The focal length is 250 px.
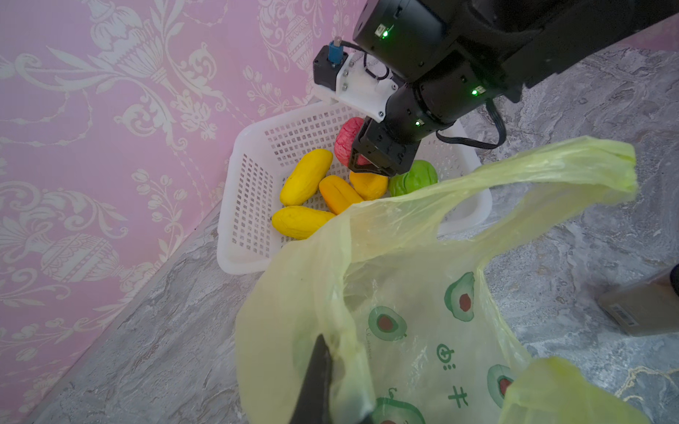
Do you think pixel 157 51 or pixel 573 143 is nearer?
pixel 573 143

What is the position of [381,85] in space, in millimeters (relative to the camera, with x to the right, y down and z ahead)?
(47, -136, 280)

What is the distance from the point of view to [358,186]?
1.283ft

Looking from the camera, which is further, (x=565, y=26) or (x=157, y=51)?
(x=157, y=51)

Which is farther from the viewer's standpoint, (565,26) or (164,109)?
(164,109)

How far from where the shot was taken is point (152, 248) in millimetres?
474

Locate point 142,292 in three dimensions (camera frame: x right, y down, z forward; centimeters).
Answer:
(-37.6, 14.3, 46.4)

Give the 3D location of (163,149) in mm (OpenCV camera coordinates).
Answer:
(-304, -101, 414)

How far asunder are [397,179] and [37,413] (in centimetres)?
69.1

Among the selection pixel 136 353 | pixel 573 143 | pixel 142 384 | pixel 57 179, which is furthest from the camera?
pixel 136 353

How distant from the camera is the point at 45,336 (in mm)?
397

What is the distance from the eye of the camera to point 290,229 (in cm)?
39.8

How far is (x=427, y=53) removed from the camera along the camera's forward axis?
182 mm

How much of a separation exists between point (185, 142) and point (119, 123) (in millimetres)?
97

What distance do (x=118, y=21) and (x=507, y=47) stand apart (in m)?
0.446

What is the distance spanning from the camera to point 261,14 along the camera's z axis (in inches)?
17.56

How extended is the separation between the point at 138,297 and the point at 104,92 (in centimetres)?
34.0

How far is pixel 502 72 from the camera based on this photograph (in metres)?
0.179

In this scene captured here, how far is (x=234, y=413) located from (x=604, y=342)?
45.4 centimetres

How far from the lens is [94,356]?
1.402ft

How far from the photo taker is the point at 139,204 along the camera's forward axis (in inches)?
16.58

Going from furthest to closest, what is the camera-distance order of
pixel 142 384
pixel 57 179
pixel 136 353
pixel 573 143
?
pixel 136 353
pixel 142 384
pixel 57 179
pixel 573 143

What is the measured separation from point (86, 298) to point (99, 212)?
155 mm
